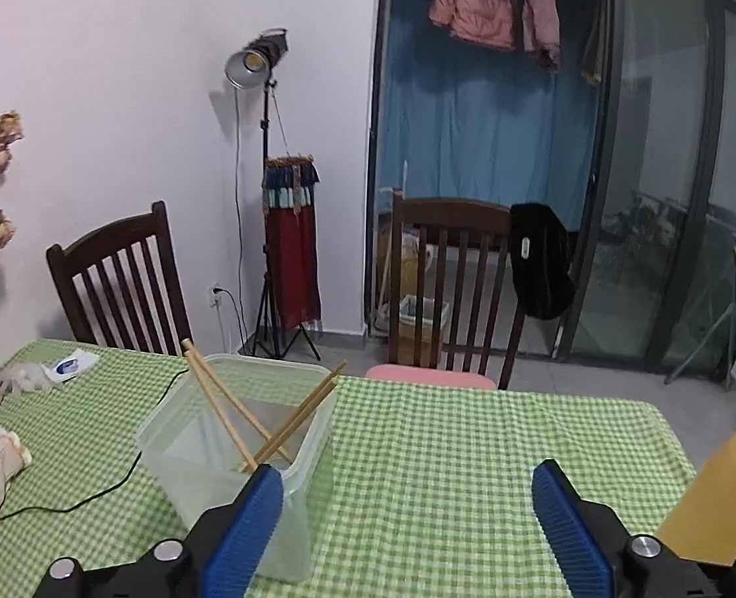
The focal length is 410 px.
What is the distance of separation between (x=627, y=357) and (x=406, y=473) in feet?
6.91

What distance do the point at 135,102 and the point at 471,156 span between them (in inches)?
93.09

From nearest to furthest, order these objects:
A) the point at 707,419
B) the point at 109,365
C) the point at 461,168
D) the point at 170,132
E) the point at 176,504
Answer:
the point at 176,504
the point at 109,365
the point at 170,132
the point at 707,419
the point at 461,168

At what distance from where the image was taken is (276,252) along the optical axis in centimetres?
170.6

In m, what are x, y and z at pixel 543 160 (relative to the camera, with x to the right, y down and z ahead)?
(1.251, -1.066, 2.698)

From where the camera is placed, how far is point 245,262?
1864 millimetres

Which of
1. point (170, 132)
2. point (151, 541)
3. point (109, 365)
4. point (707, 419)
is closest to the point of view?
point (151, 541)

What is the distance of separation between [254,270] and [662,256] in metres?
2.10

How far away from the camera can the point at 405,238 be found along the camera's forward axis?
8.338ft

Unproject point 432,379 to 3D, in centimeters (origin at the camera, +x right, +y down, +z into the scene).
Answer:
(17.4, 21.8, 108.3)

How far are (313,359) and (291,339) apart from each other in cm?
17.9

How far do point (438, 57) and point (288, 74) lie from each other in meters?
1.48

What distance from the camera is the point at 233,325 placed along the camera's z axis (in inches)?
73.78

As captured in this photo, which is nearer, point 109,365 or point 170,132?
point 109,365

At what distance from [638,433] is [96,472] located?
0.80 m

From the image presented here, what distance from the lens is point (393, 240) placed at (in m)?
1.08

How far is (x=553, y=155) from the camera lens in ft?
8.64

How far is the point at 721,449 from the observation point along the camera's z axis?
210 mm

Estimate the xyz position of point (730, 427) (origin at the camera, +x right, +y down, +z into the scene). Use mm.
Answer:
(1932, 609, 1453)

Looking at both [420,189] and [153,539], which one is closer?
[153,539]

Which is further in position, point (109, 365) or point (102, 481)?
point (109, 365)

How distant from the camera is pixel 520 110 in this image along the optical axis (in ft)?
8.49

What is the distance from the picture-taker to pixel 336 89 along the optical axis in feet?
5.33
